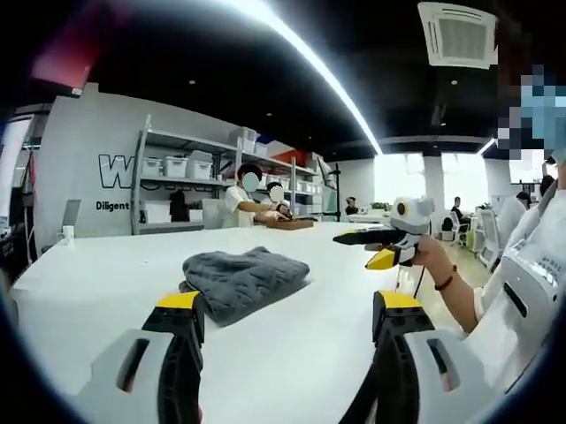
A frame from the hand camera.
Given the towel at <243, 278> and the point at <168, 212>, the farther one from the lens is the point at <168, 212>.
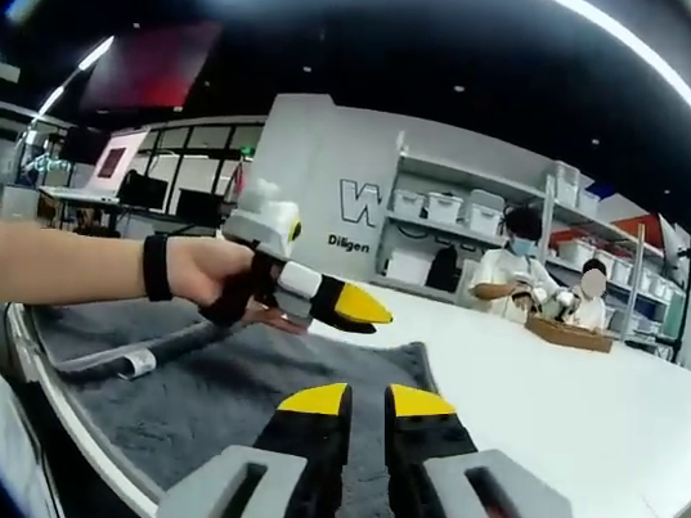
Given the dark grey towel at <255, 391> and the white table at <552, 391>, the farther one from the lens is the white table.
